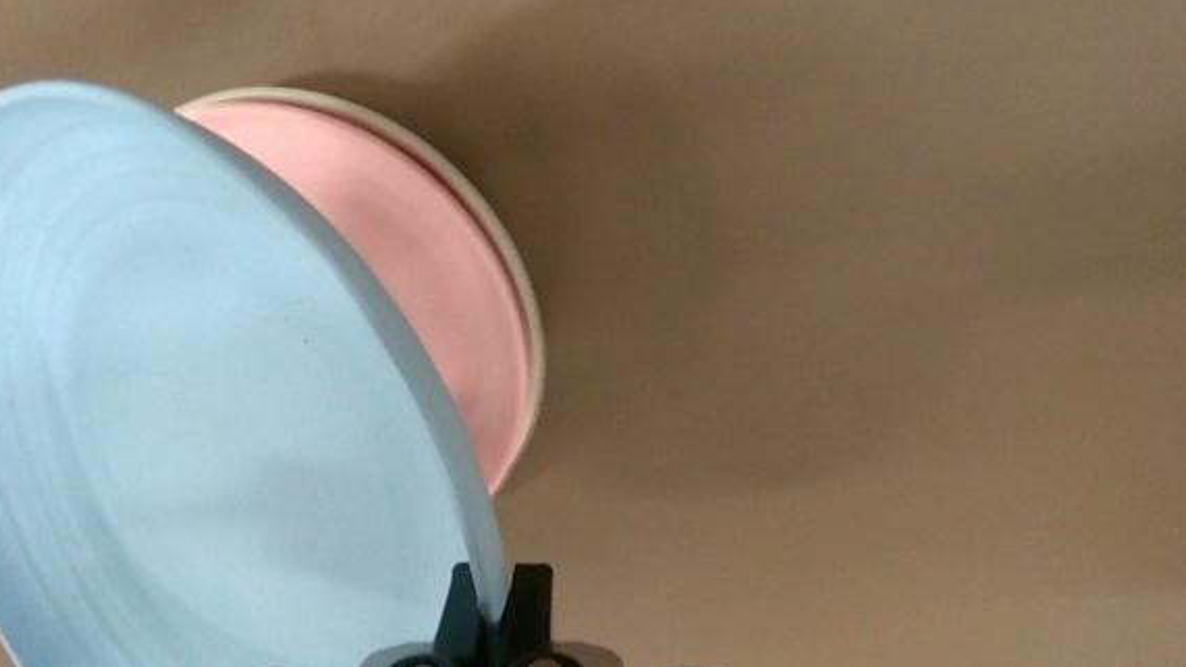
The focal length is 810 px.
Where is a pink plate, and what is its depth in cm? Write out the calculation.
Position in the image: (418, 223)
Edges: (275, 87), (536, 405)
Apparent size = sqrt((536 - 275)^2 + (405 - 87)^2) = 411 px
Actual size: about 15.6 cm
Distance = focal length * actual size / apparent size = 810 * 15.6 / 411 = 30.7 cm
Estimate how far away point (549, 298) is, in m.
0.329
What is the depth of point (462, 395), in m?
0.306
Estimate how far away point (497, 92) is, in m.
0.300
